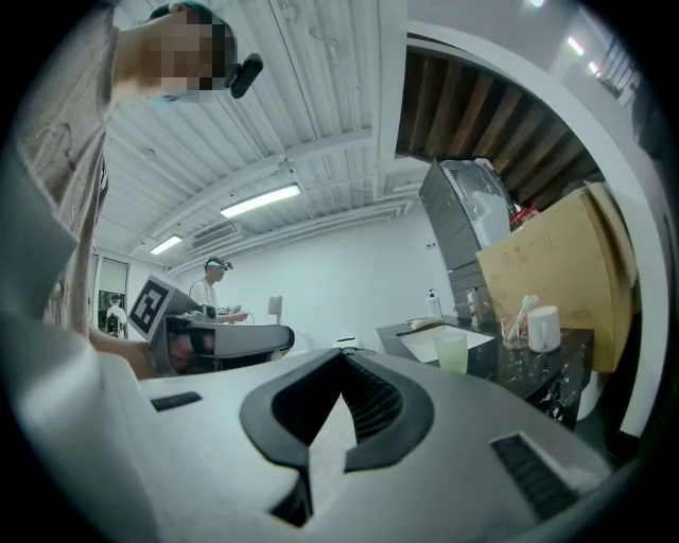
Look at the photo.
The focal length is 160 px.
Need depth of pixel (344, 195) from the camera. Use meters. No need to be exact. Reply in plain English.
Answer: The camera sees pixel (344, 195) at a depth of 2.6 metres.
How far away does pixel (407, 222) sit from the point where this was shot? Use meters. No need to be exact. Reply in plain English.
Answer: Relative to the camera, pixel (407, 222) sits at a depth of 2.9 metres.
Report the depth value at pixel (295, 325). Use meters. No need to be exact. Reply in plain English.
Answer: Relative to the camera, pixel (295, 325) sits at a depth of 2.8 metres.
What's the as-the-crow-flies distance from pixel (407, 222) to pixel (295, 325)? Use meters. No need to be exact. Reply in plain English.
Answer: The straight-line distance between pixel (407, 222) and pixel (295, 325) is 2.9 metres.
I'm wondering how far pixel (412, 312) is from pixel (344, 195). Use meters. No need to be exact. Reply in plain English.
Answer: The distance from pixel (344, 195) to pixel (412, 312) is 2.3 metres.
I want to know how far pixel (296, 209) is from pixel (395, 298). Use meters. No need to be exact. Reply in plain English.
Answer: The Euclidean distance from pixel (296, 209) to pixel (395, 298) measures 2.4 metres.
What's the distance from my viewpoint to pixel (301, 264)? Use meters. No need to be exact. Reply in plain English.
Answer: From where the picture was taken, pixel (301, 264) is about 3.0 metres away.
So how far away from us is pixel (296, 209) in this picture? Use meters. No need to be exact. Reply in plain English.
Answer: From the lens, pixel (296, 209) is about 2.8 metres away.
